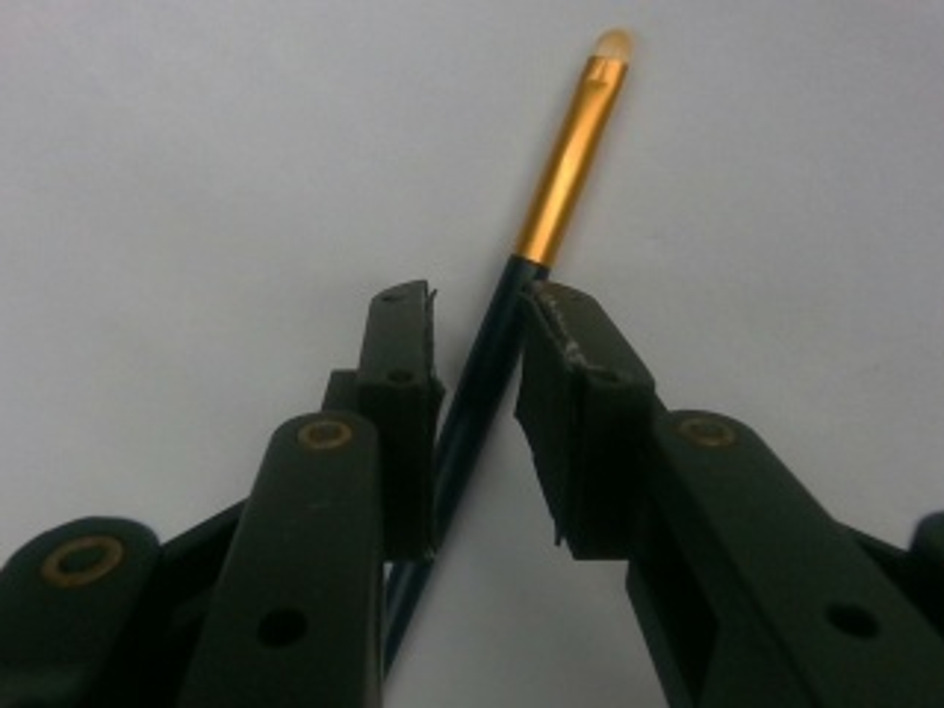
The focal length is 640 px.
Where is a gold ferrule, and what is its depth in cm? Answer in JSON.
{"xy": [570, 157], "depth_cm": 10.8}
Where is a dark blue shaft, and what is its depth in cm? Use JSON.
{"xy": [497, 346], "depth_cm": 11.2}
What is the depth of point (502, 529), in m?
0.119
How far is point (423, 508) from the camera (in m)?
0.081
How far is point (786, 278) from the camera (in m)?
0.110
